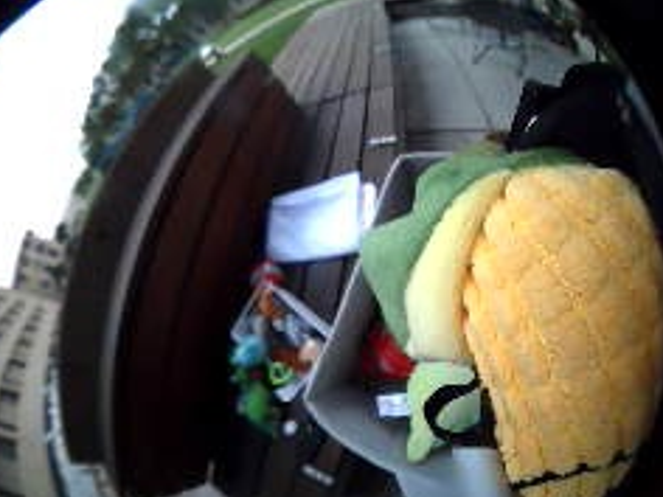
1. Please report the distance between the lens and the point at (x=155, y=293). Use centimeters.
60.8 cm
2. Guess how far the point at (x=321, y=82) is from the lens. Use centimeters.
140.0 cm
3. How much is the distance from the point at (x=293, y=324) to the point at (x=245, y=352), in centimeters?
19.9 cm
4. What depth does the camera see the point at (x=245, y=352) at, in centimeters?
67.3 cm
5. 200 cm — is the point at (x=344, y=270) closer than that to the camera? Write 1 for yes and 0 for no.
1
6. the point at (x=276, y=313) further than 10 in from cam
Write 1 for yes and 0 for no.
1
